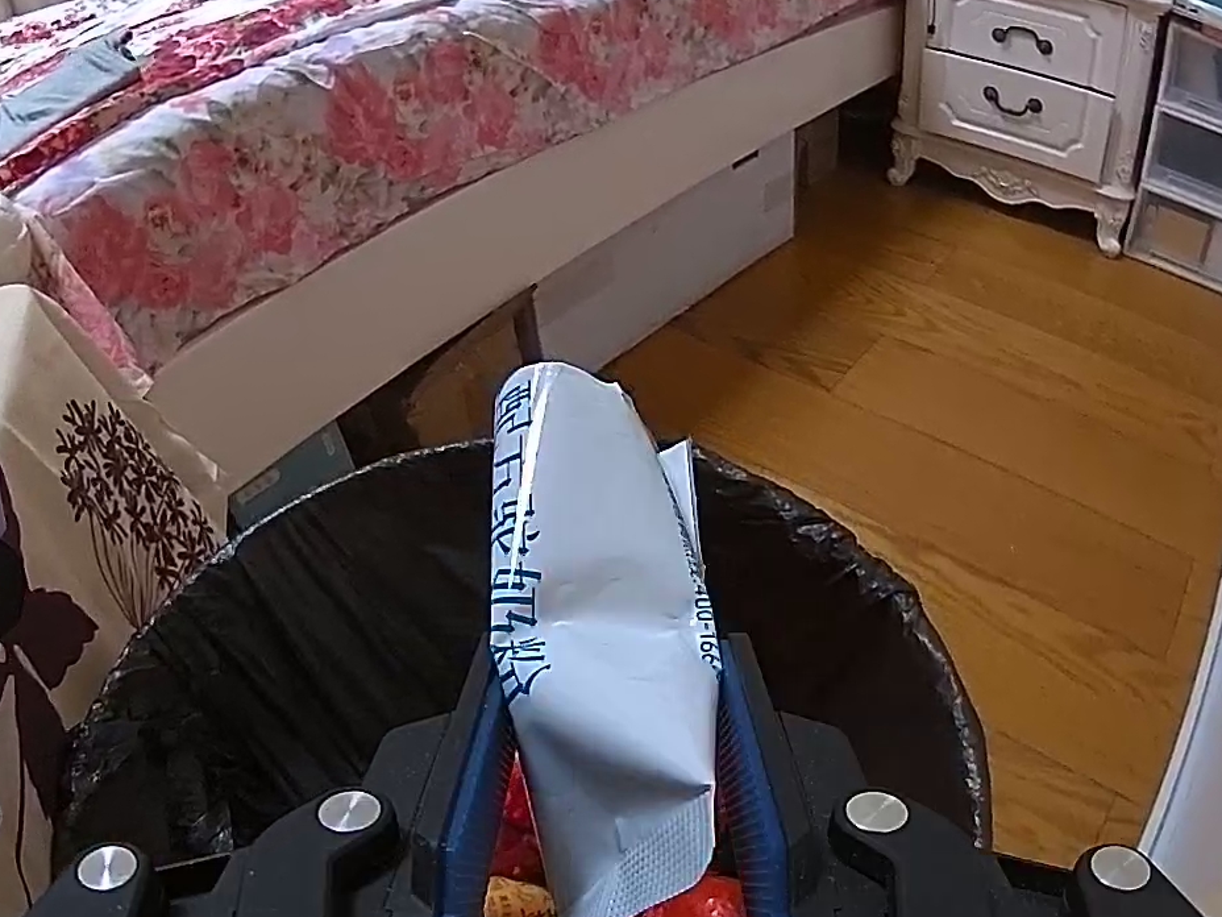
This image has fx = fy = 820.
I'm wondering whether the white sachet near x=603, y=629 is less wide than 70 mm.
yes
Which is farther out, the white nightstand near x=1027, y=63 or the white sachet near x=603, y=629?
the white nightstand
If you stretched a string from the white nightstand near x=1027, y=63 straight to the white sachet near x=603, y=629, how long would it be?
1611 mm
